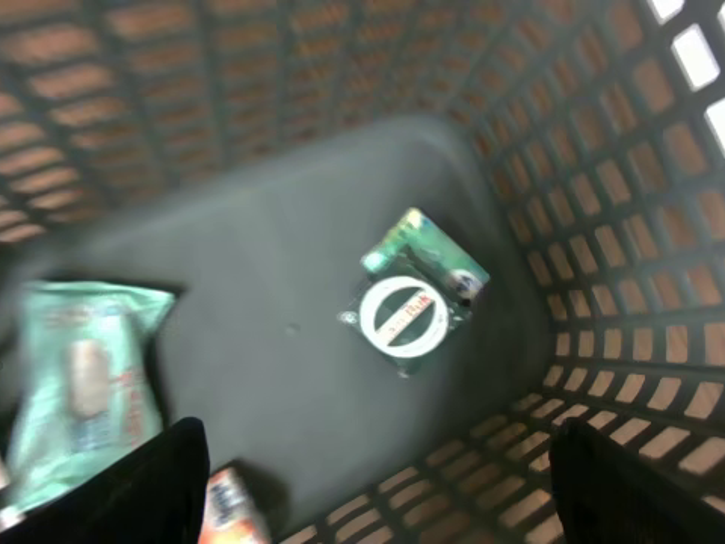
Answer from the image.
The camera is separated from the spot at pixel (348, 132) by 351 millimetres.
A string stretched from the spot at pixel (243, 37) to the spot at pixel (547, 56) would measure 175 millimetres.
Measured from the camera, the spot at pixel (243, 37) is 212 millimetres away.
